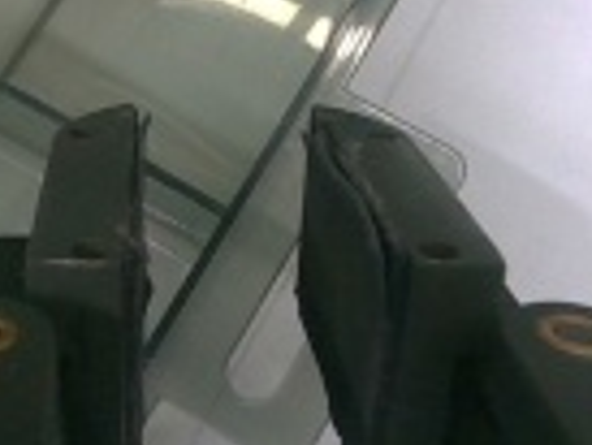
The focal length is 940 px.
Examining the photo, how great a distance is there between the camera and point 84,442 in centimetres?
7.7

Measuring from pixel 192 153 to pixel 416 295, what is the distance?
76 millimetres

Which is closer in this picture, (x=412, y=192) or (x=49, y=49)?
(x=412, y=192)

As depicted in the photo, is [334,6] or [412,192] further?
[334,6]

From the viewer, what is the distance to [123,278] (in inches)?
2.90

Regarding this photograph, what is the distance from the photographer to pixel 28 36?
146 mm

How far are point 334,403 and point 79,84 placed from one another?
0.078m

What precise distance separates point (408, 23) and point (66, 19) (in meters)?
0.055

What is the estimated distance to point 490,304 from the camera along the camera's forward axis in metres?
0.076

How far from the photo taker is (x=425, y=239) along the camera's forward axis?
3.04 inches

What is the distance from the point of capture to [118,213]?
0.259 ft

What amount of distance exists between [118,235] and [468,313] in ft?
0.092

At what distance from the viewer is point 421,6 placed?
153 millimetres

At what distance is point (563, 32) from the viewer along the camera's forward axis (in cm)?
15.3

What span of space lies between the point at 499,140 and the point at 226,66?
4.3 cm

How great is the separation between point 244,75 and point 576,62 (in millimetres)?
51

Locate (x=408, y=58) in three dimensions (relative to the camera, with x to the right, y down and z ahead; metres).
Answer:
(0.017, -0.026, 0.151)

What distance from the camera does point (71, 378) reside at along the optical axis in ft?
0.246

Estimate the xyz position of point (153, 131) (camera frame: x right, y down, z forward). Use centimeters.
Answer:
(-2.3, -1.4, 14.5)

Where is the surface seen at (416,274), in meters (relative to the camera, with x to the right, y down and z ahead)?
(0.009, 0.004, 0.074)
